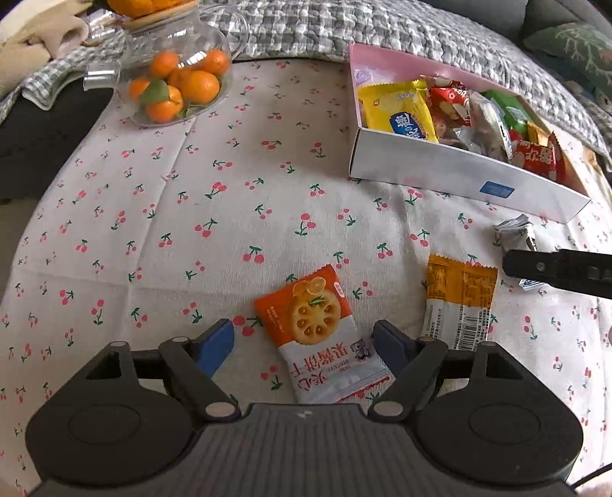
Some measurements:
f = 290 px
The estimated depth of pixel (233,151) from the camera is 8.9 inches.
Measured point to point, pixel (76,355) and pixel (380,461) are 7.8 inches apart.
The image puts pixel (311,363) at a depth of 5.7 inches.
